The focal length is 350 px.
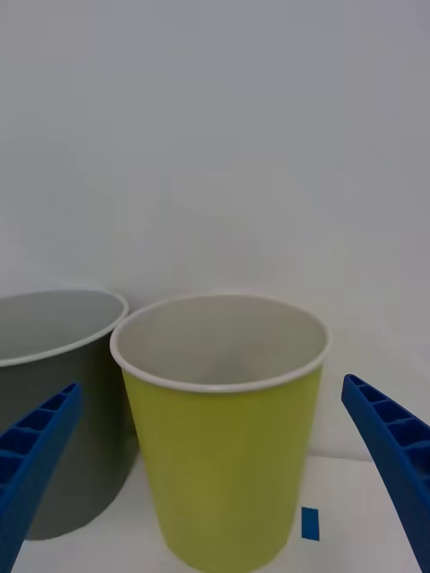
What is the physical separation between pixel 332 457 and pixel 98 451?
0.32 m

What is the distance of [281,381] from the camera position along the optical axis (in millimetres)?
255

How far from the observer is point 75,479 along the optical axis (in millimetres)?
366

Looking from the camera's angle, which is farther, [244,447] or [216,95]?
[216,95]

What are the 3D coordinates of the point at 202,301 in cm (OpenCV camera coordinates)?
(-1.0, 1.5, 43.3)

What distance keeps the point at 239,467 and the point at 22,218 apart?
402 millimetres

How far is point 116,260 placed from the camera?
1.494ft

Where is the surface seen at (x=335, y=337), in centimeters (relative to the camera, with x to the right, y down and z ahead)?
(15.2, 6.0, 43.2)

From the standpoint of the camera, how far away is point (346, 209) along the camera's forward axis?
1.266ft

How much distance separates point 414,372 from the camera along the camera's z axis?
42.7 cm

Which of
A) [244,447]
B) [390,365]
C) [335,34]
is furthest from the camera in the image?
[390,365]

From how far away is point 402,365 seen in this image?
42.7 cm

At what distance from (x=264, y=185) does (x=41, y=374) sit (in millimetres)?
296

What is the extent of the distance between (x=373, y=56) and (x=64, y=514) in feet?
1.87

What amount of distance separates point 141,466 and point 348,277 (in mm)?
365

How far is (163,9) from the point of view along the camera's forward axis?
1.187 ft

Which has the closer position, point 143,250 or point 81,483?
point 81,483

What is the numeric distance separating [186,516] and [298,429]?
135mm

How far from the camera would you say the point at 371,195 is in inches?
14.86

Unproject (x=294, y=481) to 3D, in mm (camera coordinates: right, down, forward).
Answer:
(79, 183, 333)

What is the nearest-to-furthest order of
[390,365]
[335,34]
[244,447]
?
[244,447] < [335,34] < [390,365]

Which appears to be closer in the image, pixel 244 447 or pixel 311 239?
pixel 244 447

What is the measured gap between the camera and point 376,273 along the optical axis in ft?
1.31
